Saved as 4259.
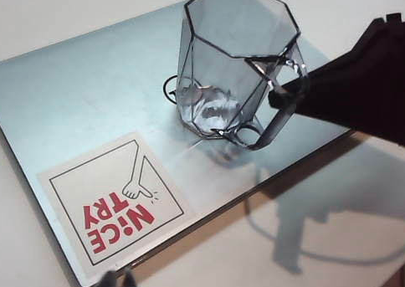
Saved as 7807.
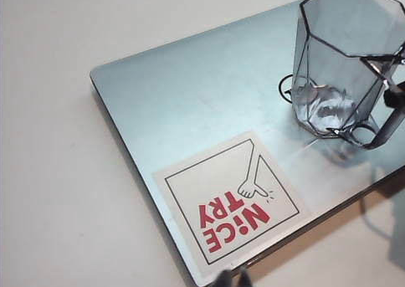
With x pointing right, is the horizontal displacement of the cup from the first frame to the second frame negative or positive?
positive
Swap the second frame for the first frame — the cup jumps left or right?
left
